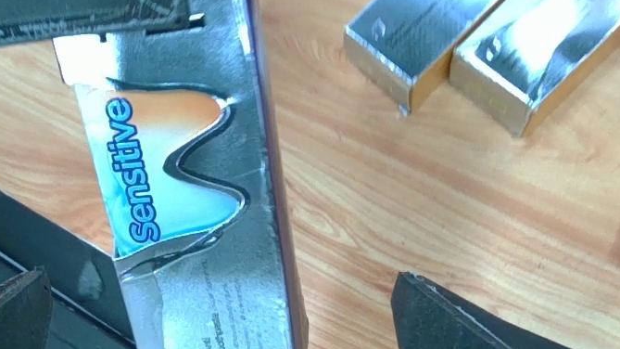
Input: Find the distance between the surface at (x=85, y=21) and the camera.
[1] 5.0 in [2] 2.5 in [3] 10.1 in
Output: 1
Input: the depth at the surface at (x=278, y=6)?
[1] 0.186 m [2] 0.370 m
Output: 2
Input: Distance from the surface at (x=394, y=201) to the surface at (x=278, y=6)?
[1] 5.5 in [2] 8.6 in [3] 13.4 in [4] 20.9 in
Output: 1
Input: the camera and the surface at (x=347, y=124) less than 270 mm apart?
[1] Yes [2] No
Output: 2
